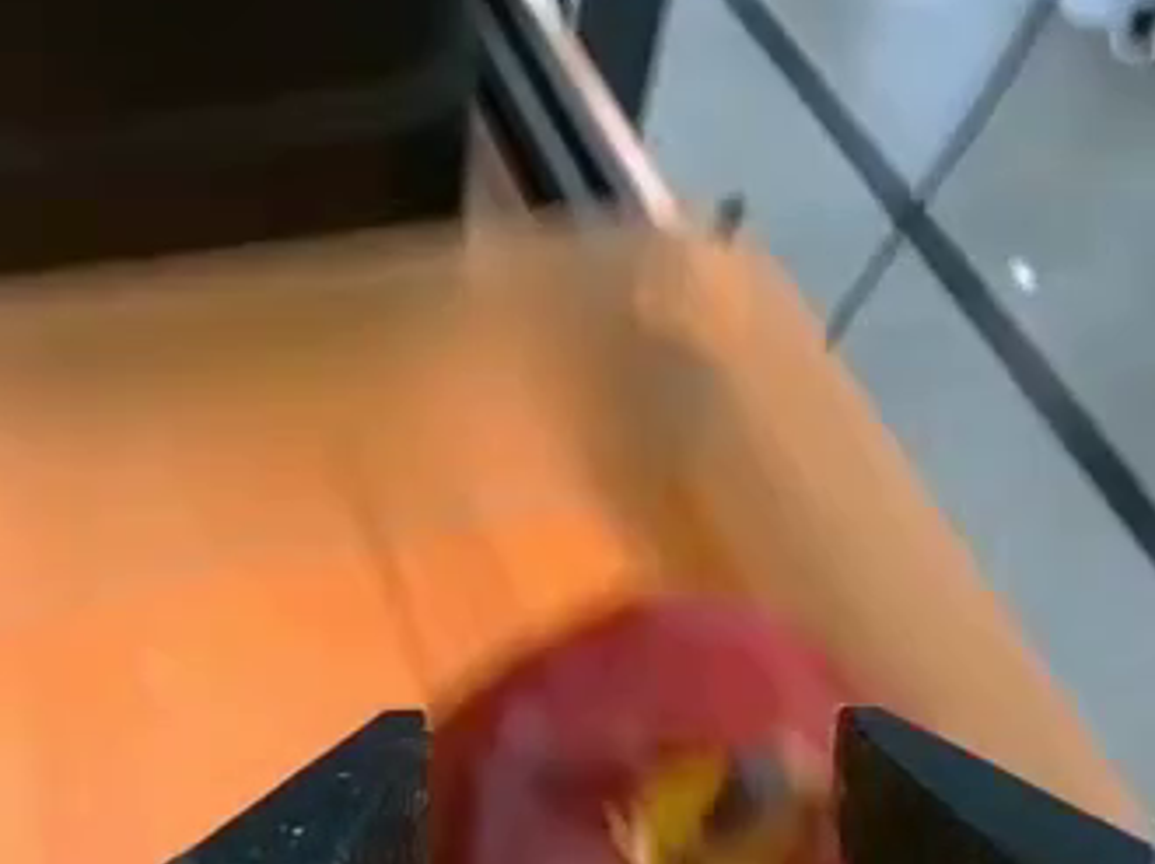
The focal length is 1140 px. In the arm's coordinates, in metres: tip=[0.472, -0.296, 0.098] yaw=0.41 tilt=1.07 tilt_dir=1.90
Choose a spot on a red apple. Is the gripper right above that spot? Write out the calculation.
Red apple: pixel (649, 799)
Going straight down, the gripper lands at: (617, 819)
Offset right in the picture ≈ 0.003 m
Offset up in the picture ≈ 0.002 m
Picture right, in the arm's axes = (cos(yaw), sin(yaw)) = (cos(0.41), sin(0.41)) = (0.917, 0.399)
Picture up, in the arm's axes = (-sin(yaw), cos(yaw)) = (-0.399, 0.917)
Move = offset right × picture right + offset up × picture up = 0.003 × (0.917, 0.399) + 0.002 × (-0.399, 0.917) = (0.002, 0.003) m
New position = tip + move = (0.472, -0.296) + (0.002, 0.003) = (0.474, -0.293) m
Distance to move = √(0.002² + 0.003²) = 0.004 m
Lined up (within 0.02 m)? 0.004 < 0.02, so yes
